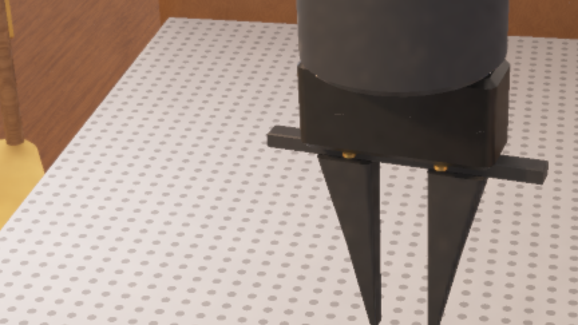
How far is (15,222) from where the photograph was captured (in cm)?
110.4

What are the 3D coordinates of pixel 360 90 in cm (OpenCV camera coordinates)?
(2.3, -2.3, 41.3)

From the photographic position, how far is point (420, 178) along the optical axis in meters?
1.16

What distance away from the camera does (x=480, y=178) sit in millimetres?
445

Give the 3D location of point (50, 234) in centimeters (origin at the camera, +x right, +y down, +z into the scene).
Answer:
(-20.4, 6.2, 108.5)

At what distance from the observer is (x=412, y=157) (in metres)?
0.44

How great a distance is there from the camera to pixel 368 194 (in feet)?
1.53

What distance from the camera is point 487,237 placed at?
1063mm

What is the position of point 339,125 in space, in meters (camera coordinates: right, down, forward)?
(0.018, -0.013, 0.448)

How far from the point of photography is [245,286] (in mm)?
1005

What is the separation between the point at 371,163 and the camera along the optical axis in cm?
46.0

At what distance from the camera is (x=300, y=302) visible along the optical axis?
38.71 inches
